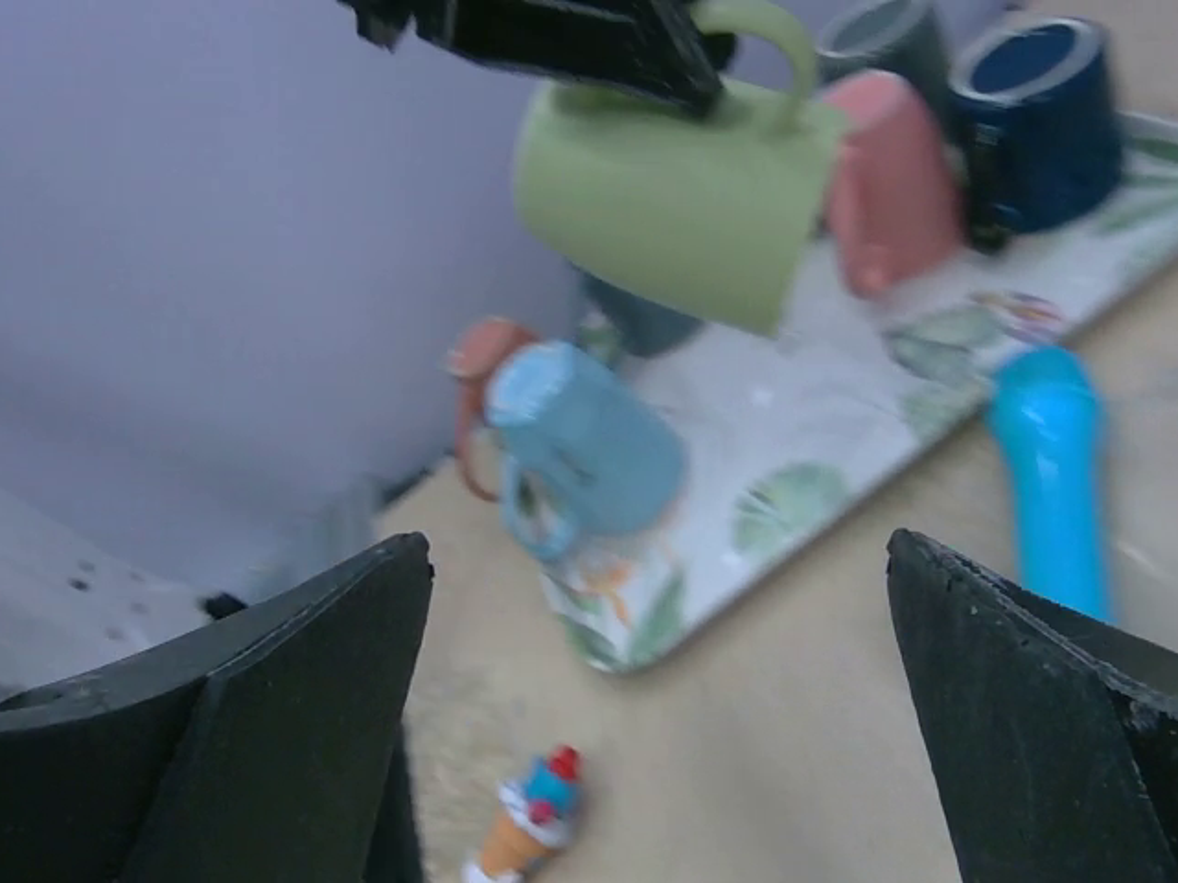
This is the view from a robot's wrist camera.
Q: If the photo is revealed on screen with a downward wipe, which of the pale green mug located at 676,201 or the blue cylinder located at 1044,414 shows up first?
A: the pale green mug
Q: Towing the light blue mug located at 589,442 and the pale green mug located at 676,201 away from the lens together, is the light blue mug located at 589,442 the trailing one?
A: no
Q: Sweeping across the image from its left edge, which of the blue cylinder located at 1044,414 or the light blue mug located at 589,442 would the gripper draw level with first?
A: the light blue mug
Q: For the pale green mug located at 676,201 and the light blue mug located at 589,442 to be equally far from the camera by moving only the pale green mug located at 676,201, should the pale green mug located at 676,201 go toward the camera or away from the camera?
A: away from the camera
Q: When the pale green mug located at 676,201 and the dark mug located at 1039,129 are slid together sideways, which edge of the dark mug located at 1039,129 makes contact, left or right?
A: left
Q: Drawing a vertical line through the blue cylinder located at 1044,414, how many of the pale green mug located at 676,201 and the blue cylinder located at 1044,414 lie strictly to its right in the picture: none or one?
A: none
